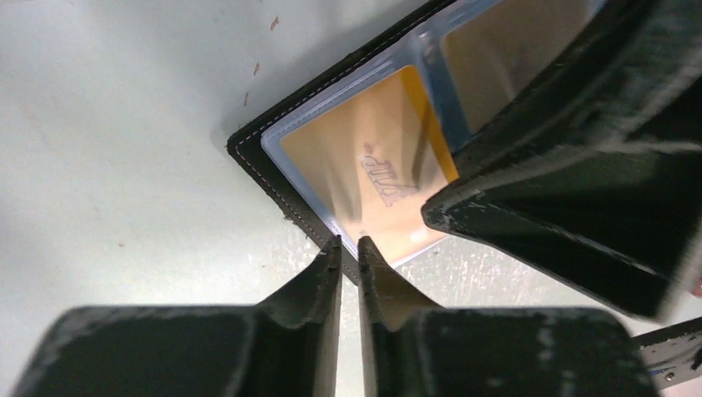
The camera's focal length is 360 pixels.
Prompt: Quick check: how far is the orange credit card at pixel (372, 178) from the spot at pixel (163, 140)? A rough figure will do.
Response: ~78 mm

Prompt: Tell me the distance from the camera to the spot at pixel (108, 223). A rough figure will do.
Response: It's roughly 137 mm from the lens.

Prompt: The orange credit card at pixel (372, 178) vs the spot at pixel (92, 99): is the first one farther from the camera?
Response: yes

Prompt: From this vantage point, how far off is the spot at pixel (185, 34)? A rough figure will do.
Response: It's about 109 mm away.

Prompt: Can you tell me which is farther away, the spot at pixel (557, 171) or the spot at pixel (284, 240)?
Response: It's the spot at pixel (284, 240).

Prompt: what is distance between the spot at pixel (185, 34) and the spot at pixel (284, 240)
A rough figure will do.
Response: Somewhere around 90 mm.

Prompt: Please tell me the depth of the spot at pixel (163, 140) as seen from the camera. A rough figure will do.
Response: It's about 125 mm away.

